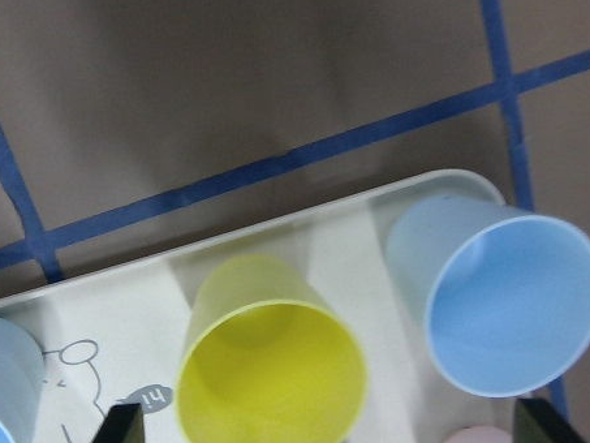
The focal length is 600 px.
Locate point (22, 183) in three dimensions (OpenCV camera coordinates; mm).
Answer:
(-125, -18, 275)

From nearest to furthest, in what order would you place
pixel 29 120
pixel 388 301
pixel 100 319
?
pixel 29 120 < pixel 100 319 < pixel 388 301

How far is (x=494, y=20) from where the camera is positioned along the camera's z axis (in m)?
0.29

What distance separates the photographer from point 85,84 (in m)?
0.27

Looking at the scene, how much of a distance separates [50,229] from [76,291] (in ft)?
0.11

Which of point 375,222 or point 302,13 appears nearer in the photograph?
point 302,13

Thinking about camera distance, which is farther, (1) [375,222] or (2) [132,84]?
(1) [375,222]

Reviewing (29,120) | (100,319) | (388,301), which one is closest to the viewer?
(29,120)

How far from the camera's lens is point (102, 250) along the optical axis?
0.954 feet

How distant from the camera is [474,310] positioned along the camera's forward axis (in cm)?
30.0

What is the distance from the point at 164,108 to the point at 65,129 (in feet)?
0.15

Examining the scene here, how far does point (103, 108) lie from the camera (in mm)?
272

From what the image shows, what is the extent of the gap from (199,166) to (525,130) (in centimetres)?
16.8

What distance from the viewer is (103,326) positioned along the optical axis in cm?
30.0

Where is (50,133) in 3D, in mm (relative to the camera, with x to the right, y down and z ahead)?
(-111, -40, 271)

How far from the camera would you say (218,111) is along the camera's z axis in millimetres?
282

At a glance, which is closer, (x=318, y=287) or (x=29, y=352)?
(x=29, y=352)

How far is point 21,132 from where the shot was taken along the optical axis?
26.8cm

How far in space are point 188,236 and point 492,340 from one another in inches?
5.94

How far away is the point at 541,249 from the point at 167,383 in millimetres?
194

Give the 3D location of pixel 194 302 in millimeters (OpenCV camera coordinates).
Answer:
(-49, 40, 296)

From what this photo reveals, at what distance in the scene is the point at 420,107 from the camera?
29.9 centimetres

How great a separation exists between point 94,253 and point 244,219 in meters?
0.07
